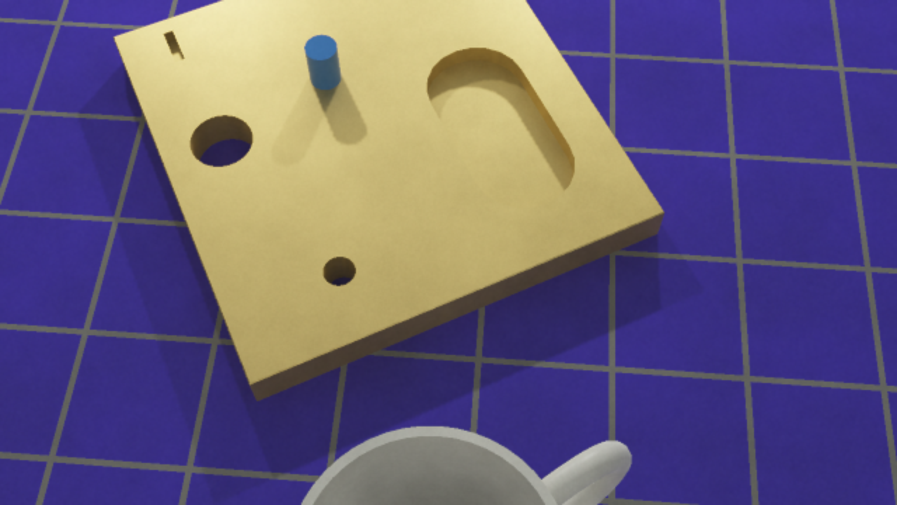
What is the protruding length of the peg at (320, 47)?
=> About 2.0 cm.
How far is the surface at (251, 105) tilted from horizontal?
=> About 0°.
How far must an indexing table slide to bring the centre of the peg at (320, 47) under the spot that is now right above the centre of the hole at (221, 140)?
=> About 5.4 cm.
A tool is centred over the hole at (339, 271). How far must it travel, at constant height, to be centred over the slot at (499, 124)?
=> About 9.6 cm.
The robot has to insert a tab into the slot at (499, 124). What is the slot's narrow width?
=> About 4.4 cm.
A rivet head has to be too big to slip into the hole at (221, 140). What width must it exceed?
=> About 2.7 cm.
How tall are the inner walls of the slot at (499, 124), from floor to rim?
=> About 0.9 cm.
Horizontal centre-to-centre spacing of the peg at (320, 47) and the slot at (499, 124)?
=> About 8.0 cm.
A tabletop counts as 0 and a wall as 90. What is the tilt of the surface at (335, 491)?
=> About 90°.
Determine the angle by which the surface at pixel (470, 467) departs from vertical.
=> About 1°.
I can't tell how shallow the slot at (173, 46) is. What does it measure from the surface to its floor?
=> About 0.6 cm.
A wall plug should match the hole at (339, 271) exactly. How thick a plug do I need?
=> About 1.3 cm.
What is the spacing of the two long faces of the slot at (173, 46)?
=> About 0.5 cm.
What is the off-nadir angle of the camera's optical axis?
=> About 29°.
